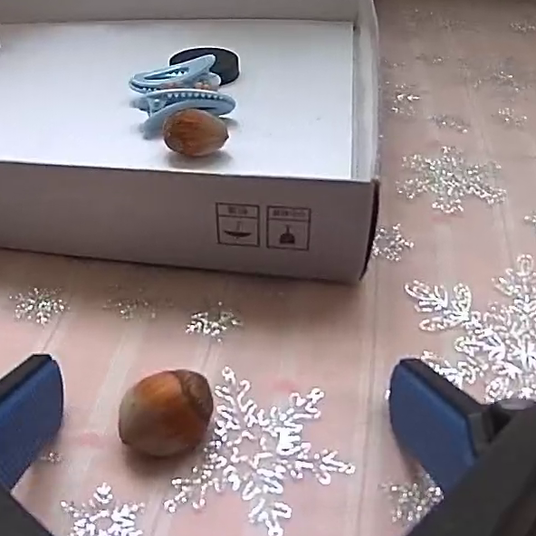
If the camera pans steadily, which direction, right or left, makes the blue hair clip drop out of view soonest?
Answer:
right
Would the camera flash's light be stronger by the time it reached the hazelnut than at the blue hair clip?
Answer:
yes
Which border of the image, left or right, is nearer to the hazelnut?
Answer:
left
